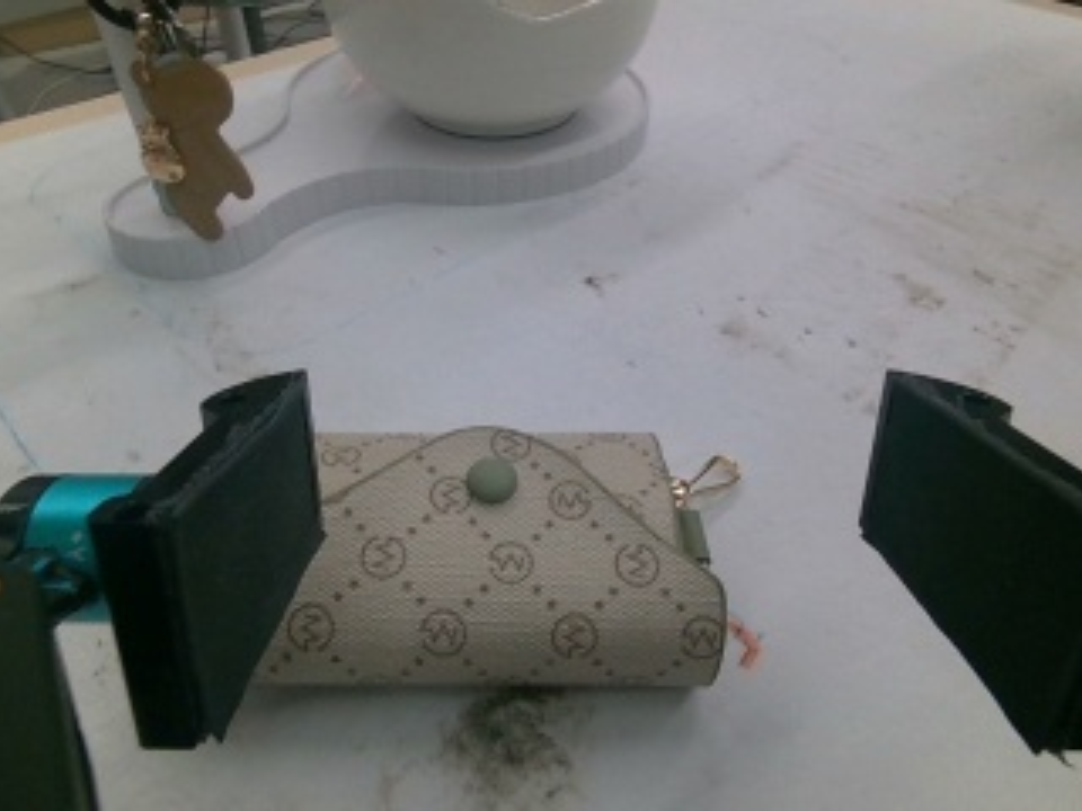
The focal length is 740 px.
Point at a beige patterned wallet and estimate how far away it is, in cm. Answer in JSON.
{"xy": [508, 566], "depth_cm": 14.2}
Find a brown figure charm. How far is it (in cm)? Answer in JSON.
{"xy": [191, 160], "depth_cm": 23.1}
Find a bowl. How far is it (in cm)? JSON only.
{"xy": [488, 65], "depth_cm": 26.8}
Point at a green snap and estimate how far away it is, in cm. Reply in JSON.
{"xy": [488, 474], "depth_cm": 15.2}
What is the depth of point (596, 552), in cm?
14.4
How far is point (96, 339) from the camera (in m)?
0.231
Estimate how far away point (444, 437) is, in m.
0.158
